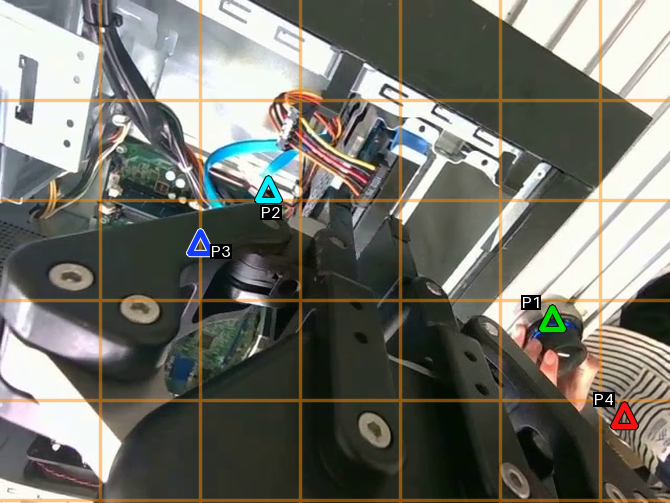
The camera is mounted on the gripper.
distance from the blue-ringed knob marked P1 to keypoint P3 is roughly 44.7cm
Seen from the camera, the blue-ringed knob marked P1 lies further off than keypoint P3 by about 35.2cm.
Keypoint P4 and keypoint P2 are 73.5cm apart.
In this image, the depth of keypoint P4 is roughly 69.9cm.
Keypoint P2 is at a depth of 34.0cm.
